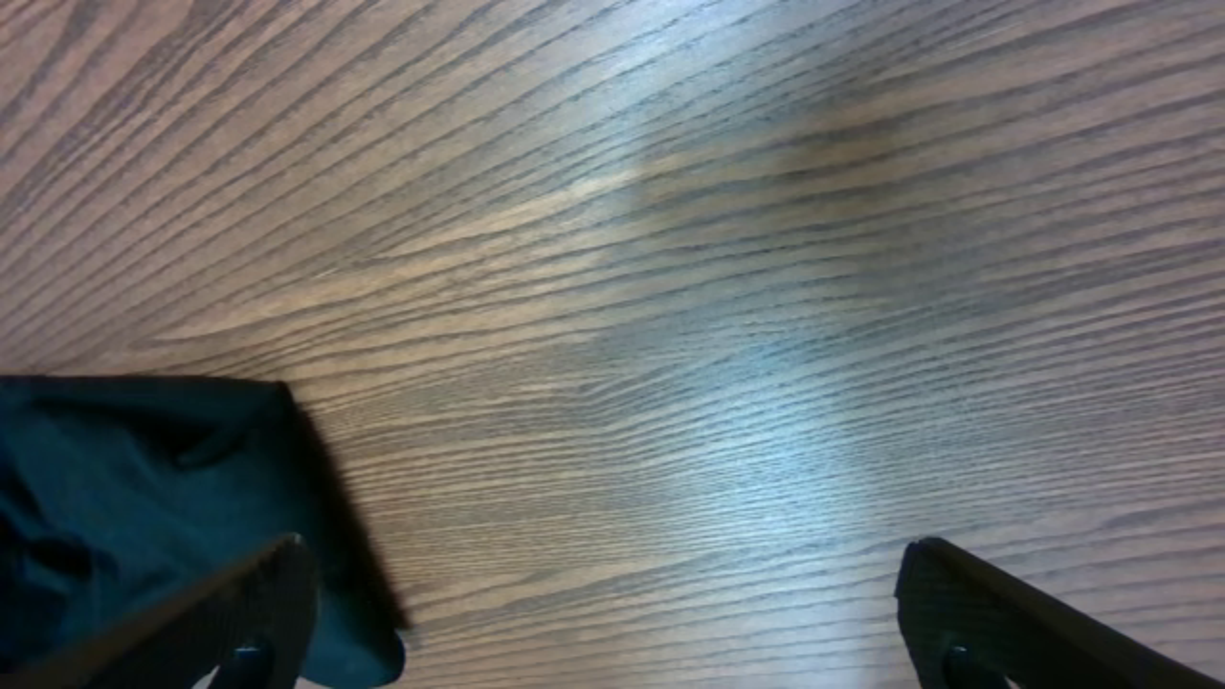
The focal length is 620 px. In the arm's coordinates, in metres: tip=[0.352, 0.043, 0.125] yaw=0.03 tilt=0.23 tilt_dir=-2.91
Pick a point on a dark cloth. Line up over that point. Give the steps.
Dark cloth: pixel (163, 469)
Spot straight below the gripper: (696, 271)
Error right in the picture ≈ -0.235 m
Error up in the picture ≈ -0.109 m
Picture right, in the arm's axes = (cos(yaw), sin(yaw)) = (cos(0.03), sin(0.03)) = (1.000, 0.030)
Picture up, in the arm's axes = (-sin(yaw), cos(yaw)) = (-0.030, 1.000)
Move = error right * picture right + error up * picture up = -0.235 * (1.000, 0.030) + (-0.109) * (-0.030, 1.000) = (-0.232, -0.116) m
New position = tip + move = (0.352, 0.043) + (-0.232, -0.116) = (0.120, -0.073) m
Distance to move = sqrt((-0.232)^2 + (-0.116)^2) = 0.259 m
Lined up to begin with (within 0.02 m)? 0.259 >= 0.02, so no
